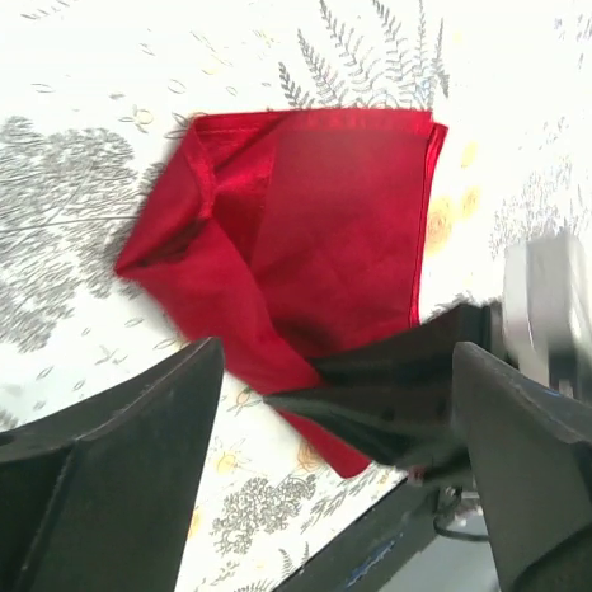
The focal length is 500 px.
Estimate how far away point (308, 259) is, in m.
0.28
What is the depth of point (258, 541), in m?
0.33
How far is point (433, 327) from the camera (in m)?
0.23
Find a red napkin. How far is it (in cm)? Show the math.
Pixel: (276, 242)
Edge pixels: (252, 386), (293, 112)
Apparent span = √((293 − 252)² + (386 − 112)²) = 277 px
True span ≈ 13.7 cm
Depth = focal length × true span ÷ apparent span = 500 × 13.7 ÷ 277 = 24.7 cm
